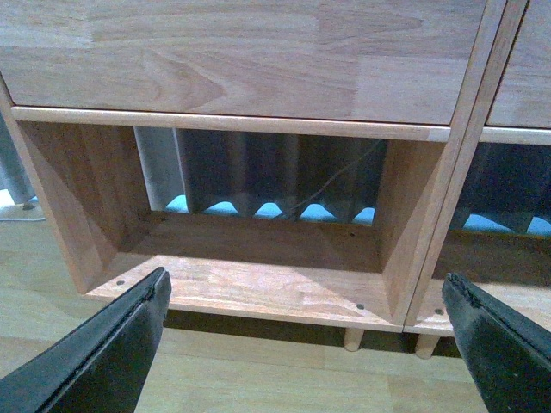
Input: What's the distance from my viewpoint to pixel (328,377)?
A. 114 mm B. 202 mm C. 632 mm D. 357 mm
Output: C. 632 mm
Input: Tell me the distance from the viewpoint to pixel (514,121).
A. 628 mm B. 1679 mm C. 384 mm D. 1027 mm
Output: C. 384 mm
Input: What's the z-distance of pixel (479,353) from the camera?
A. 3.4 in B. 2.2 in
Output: A. 3.4 in
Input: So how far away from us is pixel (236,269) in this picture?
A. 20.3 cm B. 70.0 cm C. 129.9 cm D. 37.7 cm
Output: B. 70.0 cm
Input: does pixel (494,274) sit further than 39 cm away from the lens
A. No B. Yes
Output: B. Yes
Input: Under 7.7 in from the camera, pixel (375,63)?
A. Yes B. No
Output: B. No
